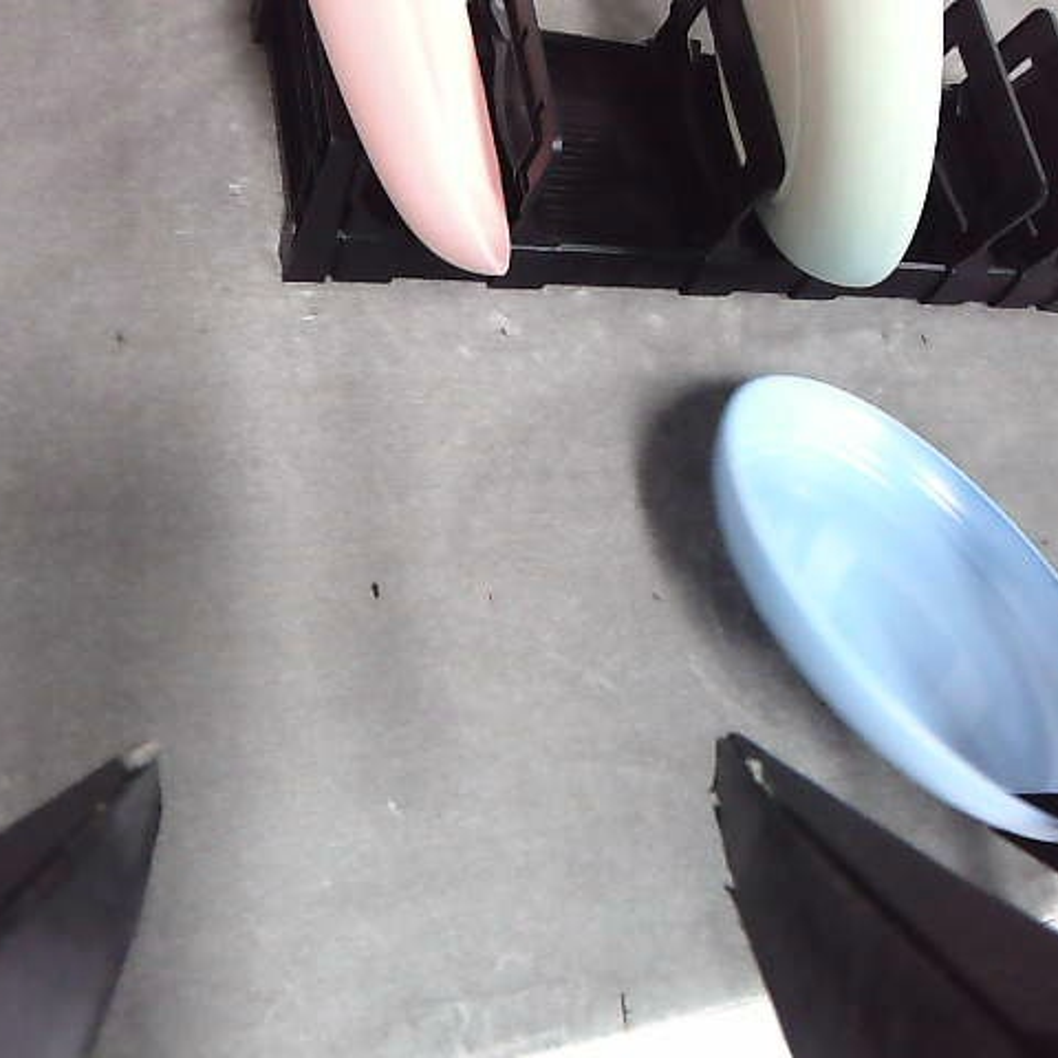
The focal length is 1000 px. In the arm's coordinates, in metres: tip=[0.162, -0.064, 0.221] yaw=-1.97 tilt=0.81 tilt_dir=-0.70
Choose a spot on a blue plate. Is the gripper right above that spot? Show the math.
Blue plate: pixel (924, 618)
Going straight down, the gripper lands at: (241, 882)
Offset right in the picture ≈ 0.260 m
Offset up in the picture ≈ 0.103 m
Picture right, in the arm's axes = (cos(yaw), sin(yaw)) = (cos(-1.97), sin(-1.97)) = (-0.389, -0.921)
Picture up, in the arm's axes = (-sin(yaw), cos(yaw)) = (0.921, -0.389)
Move = offset right × picture right + offset up × picture up = 0.260 × (-0.389, -0.921) + 0.103 × (0.921, -0.389) = (-0.006, -0.280) m
Target = tip + move = (0.162, -0.064) + (-0.006, -0.280) = (0.156, -0.344) m
Length of the move = √((-0.006)² + (-0.280)²) = 0.280 m
Lined up (within 0.02 m)? 0.280 ≥ 0.02, so no
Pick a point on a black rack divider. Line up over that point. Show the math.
Black rack divider: pixel (631, 186)
Going straight down, the gripper lands at: (241, 882)
Offset right in the picture ≈ 0.138 m
Offset up in the picture ≈ 0.277 m
Picture right, in the arm's axes = (cos(yaw), sin(yaw)) = (cos(-1.97), sin(-1.97)) = (-0.389, -0.921)
Picture up, in the arm's axes = (-sin(yaw), cos(yaw)) = (0.921, -0.389)
Move = offset right × picture right + offset up × picture up = 0.138 × (-0.389, -0.921) + 0.277 × (0.921, -0.389) = (0.201, -0.235) m
Target = tip + move = (0.162, -0.064) + (0.201, -0.235) = (0.363, -0.299) m
Length of the move = √(0.201² + (-0.235)²) = 0.309 m
Already lined up (within 0.02 m)? 0.309 ≥ 0.02, so no
